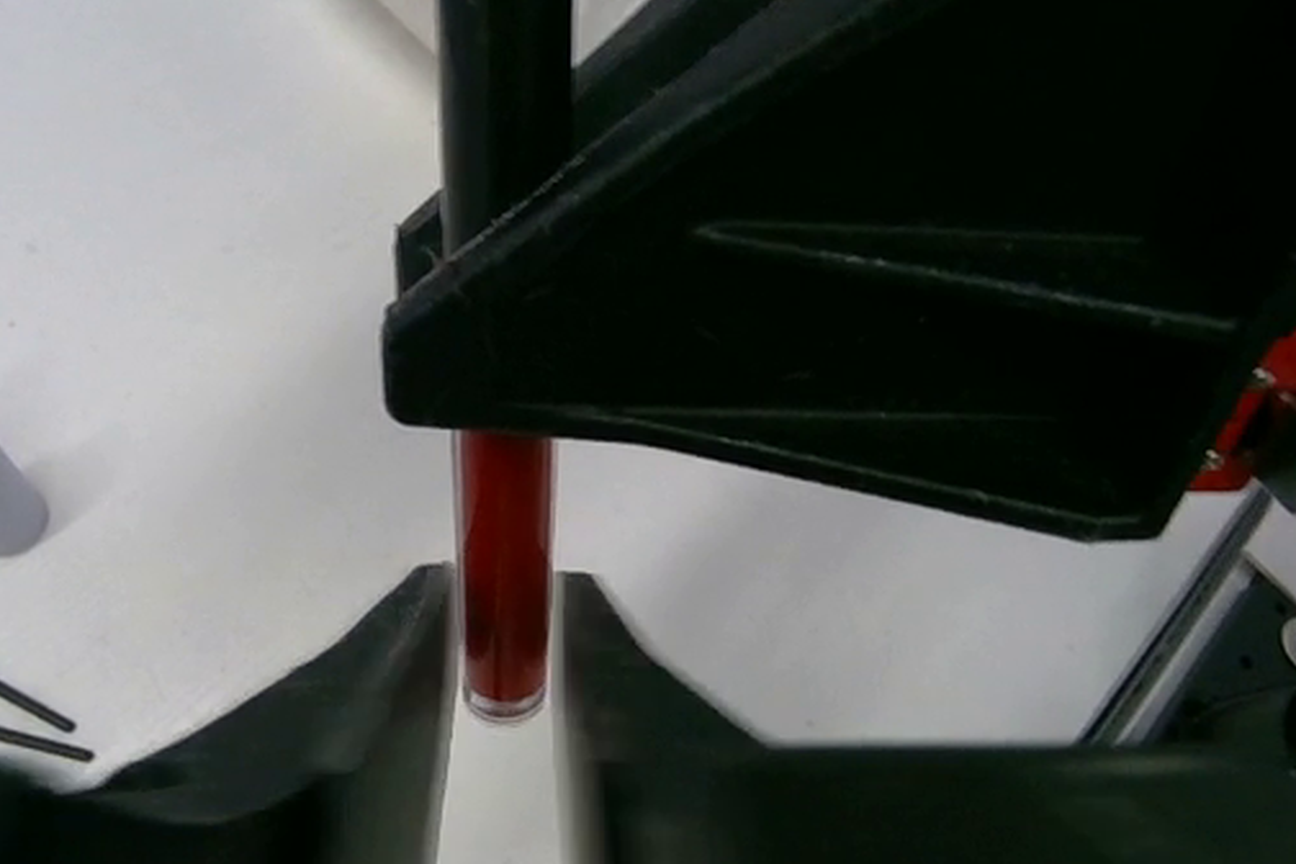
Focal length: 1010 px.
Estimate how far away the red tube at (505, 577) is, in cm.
13.8
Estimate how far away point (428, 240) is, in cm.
11.6
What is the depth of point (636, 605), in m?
0.435
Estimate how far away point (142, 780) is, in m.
0.072
